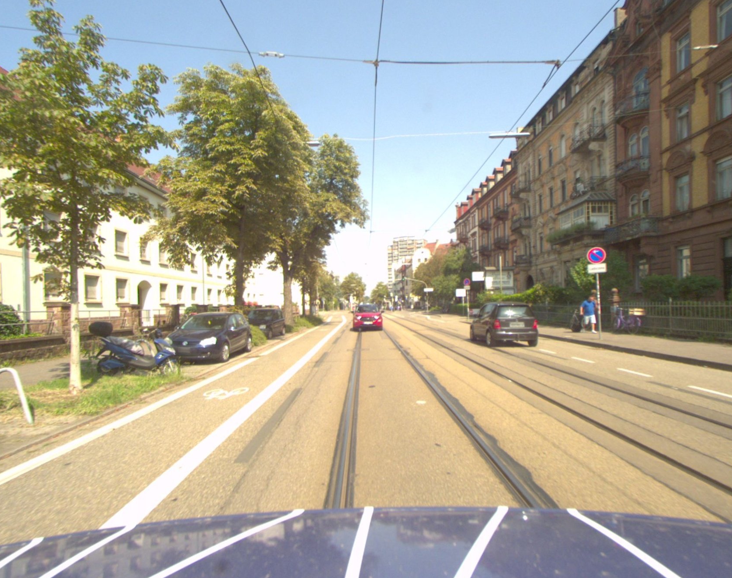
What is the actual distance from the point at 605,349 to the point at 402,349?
6809 millimetres

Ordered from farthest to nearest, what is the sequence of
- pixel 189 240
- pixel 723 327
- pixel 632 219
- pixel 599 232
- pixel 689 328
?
pixel 599 232 > pixel 632 219 > pixel 189 240 > pixel 689 328 > pixel 723 327

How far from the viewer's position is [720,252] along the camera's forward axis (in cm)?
1875

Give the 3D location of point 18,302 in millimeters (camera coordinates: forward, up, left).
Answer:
(17480, -630, 15239)

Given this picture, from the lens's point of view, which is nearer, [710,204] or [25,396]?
[25,396]

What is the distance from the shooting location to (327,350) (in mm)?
14315

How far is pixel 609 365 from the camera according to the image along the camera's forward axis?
9409mm

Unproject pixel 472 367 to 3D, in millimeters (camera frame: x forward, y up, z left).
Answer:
(9330, -1876, -2523)

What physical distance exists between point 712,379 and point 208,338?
12.1m

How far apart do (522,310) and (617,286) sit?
10.9m

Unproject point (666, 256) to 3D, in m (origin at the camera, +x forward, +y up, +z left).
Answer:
(21.99, 1.78, -16.70)

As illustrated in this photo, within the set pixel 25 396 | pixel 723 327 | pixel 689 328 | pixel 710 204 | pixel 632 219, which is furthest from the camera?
pixel 632 219

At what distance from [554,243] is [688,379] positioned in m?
30.6

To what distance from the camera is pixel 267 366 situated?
1148 centimetres

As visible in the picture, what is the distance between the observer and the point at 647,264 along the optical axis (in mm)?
24128

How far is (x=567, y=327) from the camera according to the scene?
19.7 m

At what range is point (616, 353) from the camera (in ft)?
39.0

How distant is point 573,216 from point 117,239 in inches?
1199

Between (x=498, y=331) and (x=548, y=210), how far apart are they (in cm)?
2773

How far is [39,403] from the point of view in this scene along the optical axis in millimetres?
6901

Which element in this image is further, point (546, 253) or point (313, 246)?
point (546, 253)

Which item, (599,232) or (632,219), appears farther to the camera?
(599,232)

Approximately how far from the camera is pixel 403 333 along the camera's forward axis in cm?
1961
